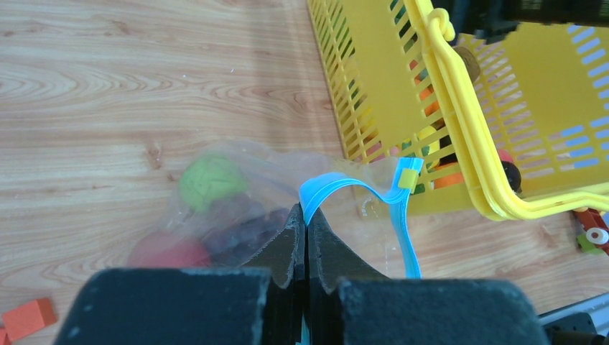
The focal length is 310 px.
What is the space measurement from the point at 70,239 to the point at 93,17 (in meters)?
0.275

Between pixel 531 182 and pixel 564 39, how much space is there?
0.693 ft

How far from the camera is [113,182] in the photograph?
1.111 ft

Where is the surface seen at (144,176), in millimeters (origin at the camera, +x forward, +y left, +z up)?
(352, 189, -1)

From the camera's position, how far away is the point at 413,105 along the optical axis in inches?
11.07

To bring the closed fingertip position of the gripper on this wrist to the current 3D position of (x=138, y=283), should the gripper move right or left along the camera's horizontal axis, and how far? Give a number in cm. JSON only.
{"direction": "left", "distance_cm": 1.7}

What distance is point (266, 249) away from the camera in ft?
0.303

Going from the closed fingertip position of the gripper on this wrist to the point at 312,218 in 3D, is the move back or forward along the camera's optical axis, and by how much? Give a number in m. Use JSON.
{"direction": "back", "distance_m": 0.024}

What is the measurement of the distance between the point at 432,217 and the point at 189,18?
457 millimetres

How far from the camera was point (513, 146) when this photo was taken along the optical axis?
49.5 cm

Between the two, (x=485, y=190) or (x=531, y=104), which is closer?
(x=485, y=190)

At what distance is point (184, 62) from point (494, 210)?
1.291 feet

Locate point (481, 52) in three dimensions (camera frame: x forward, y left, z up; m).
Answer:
(0.519, -0.289, 0.208)

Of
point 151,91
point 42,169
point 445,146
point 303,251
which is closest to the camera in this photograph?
point 303,251

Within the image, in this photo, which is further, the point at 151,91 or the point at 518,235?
the point at 518,235

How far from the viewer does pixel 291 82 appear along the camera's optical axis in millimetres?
457

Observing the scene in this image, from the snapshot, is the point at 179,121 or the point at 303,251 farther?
the point at 179,121

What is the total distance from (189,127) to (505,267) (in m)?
0.518

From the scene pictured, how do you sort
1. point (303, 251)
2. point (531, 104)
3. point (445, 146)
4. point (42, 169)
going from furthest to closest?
point (531, 104)
point (42, 169)
point (445, 146)
point (303, 251)

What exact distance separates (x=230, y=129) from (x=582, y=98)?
0.494 meters

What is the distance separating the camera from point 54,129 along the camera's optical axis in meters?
0.334

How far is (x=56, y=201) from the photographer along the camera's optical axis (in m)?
0.316

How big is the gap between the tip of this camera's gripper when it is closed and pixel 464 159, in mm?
136

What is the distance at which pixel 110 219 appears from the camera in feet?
1.074

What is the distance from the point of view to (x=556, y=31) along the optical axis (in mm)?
452

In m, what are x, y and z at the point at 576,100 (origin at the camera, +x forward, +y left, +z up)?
(0.441, -0.383, 0.108)

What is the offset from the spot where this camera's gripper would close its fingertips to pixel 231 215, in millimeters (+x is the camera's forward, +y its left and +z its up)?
(197, 86, -28)
